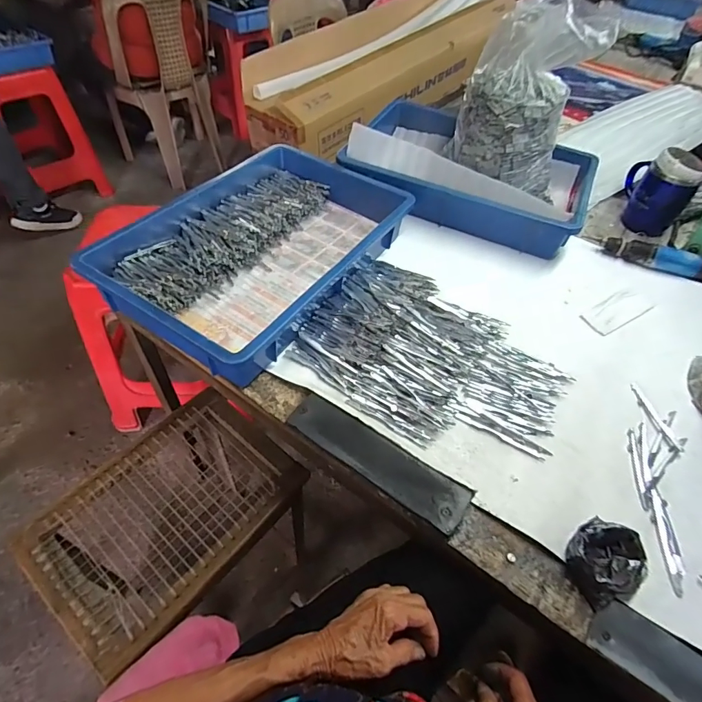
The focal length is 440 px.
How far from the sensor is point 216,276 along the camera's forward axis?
634mm

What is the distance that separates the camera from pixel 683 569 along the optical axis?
434 mm

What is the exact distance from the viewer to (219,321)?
0.602 metres

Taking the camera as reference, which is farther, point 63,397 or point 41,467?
point 63,397

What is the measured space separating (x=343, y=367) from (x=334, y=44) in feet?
4.650

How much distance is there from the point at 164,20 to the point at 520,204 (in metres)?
1.747

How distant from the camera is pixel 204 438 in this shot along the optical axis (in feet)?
2.294

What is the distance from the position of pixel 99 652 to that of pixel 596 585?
550mm

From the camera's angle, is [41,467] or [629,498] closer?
[629,498]

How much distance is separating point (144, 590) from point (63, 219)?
169.5 cm

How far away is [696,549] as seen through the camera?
445 millimetres

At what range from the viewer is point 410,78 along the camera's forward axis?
65.96 inches

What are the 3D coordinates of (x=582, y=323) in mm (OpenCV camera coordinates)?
(356, -43, 671)

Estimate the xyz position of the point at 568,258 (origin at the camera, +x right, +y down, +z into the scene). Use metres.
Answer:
(0.386, -0.165, 0.774)

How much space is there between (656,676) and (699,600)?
0.305 feet

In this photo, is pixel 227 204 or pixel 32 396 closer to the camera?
pixel 227 204

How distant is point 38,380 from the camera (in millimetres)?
1340

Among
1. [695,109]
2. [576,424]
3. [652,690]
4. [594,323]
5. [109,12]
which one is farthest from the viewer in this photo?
[109,12]

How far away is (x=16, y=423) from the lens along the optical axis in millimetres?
1242

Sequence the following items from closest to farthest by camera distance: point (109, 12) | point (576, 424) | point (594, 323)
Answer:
point (576, 424)
point (594, 323)
point (109, 12)

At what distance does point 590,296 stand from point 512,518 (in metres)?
0.416

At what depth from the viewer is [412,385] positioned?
21.30 inches

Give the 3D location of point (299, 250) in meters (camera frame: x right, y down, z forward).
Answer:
(-0.085, -0.166, 0.723)
